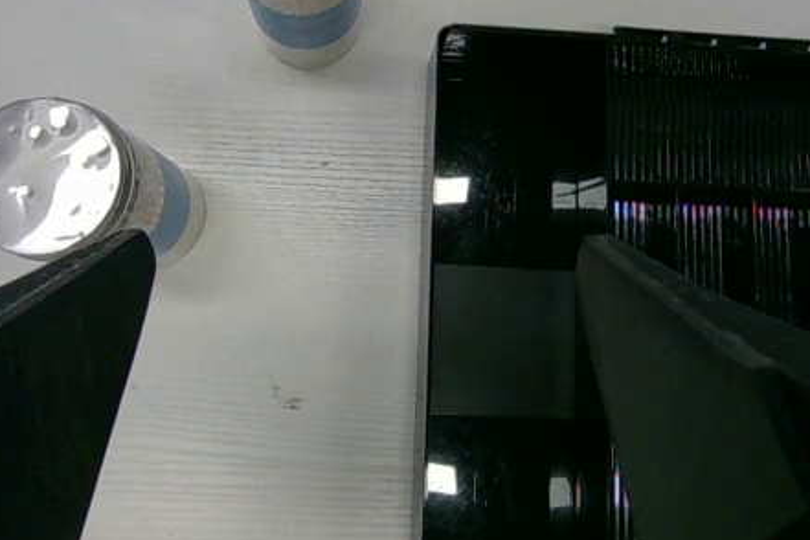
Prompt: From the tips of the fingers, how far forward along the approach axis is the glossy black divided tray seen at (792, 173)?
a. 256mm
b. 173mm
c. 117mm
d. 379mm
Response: b.

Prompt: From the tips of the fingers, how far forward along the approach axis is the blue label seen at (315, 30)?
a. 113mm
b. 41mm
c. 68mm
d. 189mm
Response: d.

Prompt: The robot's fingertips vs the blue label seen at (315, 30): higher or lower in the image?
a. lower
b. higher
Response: a.

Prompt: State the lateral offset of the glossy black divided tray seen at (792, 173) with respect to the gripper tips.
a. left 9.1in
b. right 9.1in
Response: b.

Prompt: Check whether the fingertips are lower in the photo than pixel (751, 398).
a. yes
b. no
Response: b.

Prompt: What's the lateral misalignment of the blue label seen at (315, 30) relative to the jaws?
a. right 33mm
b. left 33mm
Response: b.

